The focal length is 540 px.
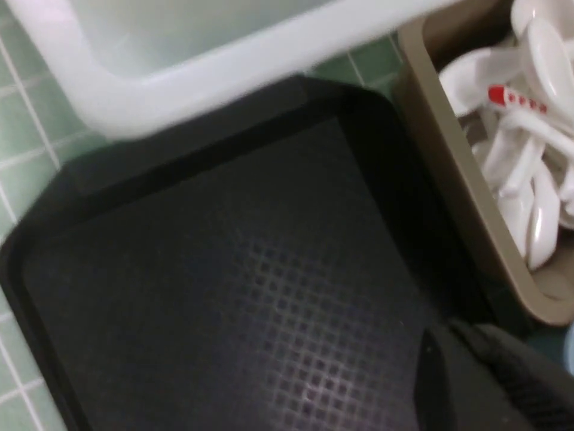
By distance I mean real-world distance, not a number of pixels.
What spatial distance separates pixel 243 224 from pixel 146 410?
0.14 meters

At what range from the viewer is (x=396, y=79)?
42.1 centimetres

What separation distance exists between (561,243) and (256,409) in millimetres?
267

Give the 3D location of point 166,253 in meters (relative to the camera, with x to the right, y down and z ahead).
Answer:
(-0.084, 0.026, 0.374)

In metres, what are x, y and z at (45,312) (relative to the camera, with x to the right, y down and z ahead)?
(-0.158, 0.063, 0.348)

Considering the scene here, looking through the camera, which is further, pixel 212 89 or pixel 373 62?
pixel 373 62

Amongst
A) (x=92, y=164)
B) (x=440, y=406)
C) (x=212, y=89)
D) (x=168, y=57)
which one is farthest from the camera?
(x=168, y=57)

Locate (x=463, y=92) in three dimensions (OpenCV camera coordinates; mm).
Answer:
(122, -85, 386)

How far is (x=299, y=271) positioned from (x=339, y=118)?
0.12 meters

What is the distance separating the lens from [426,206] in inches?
16.70

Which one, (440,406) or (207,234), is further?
(207,234)

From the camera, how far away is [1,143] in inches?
14.15

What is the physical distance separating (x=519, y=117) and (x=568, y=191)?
6.6cm

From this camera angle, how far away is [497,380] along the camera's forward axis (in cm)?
9.3

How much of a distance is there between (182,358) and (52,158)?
0.16 m

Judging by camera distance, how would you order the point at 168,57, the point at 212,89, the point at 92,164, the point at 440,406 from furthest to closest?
the point at 168,57, the point at 92,164, the point at 212,89, the point at 440,406

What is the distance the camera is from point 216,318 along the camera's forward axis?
376mm

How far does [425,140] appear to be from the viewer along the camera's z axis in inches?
15.80

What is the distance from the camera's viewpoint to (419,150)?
421 millimetres

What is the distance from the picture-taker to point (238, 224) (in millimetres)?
389

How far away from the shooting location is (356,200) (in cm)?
41.5

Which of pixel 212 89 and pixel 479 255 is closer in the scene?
pixel 212 89

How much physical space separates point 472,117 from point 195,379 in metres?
0.27
